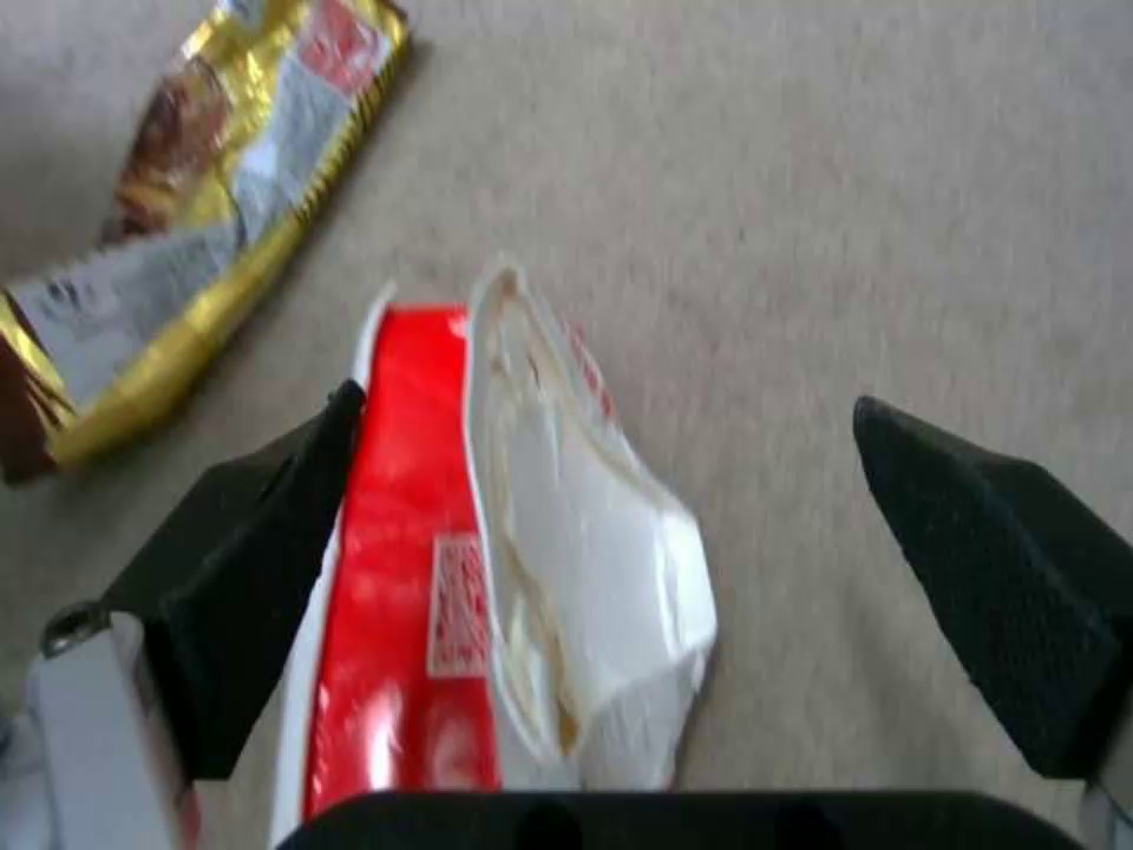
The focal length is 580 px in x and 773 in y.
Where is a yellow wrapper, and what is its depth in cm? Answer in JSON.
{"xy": [266, 104], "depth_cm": 23.0}
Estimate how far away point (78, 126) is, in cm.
24.9
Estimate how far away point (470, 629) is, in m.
0.132
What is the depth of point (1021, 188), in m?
0.209
